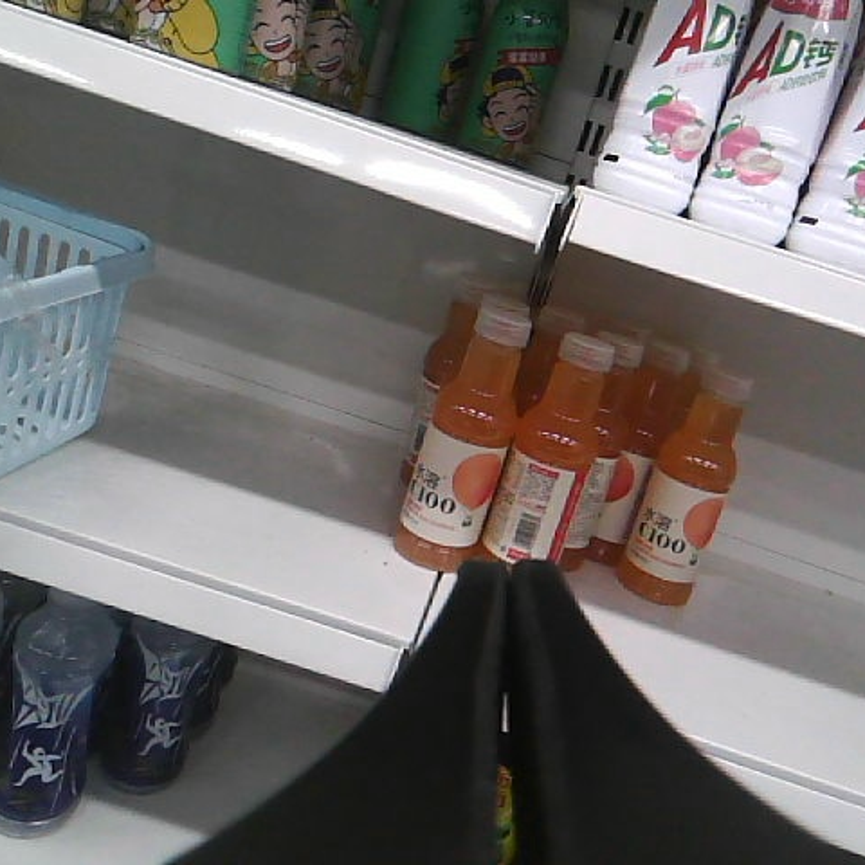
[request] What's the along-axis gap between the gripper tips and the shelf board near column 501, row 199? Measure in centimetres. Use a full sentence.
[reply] Ignoring sideways offset, the shelf board near column 501, row 199 is ahead of the fingertips along the gripper's pointing direction by 38.3 cm.
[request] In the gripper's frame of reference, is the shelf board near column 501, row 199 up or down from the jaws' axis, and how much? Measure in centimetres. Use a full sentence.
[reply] On the wrist cam picture, the shelf board near column 501, row 199 is away from where the fingers aim, vertically, by 0.3 cm up.
